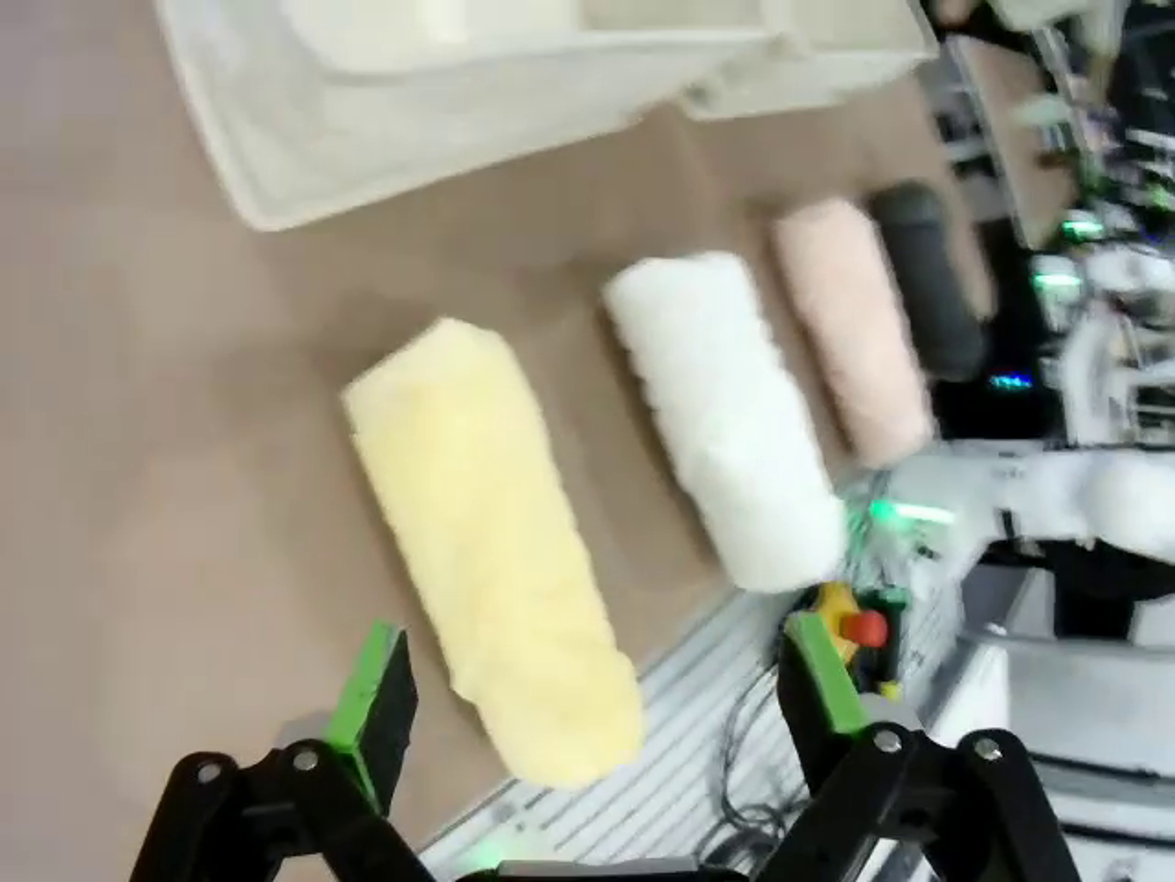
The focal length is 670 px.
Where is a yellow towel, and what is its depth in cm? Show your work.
Location: (487, 533)
Edges: (417, 591), (577, 526)
Apparent size = √((577 - 417)² + (591 - 526)²) = 173 px
Real size ≈ 7.8 cm
Depth = focal length · real size / apparent size = 670 · 7.8 / 173 = 30.2 cm
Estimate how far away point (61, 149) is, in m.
0.214
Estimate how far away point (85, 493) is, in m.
0.227
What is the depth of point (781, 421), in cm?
37.1
